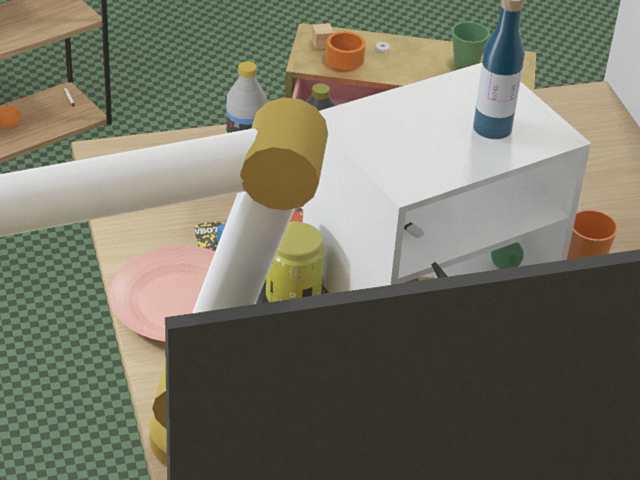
The distance from the camera to the ball near [508, 256] comes out to two hundred forty-five centimetres.
The distance from the camera to the bottle near [500, 75] comes out to two hundred twenty-one centimetres.
The distance from the camera to the jar near [297, 264] comes out to two hundred thirty-three centimetres.
The distance from the camera to the point at [510, 98] comes out to two hundred twenty-four centimetres.
The distance from the camera to the point at [228, 107] comes out to two hundred fifty-nine centimetres.
The distance from the camera to the point at [520, 245] comes out to two hundred forty-seven centimetres.
Of the point at [320, 222] and the point at [73, 283], the one sitting further away is the point at [73, 283].
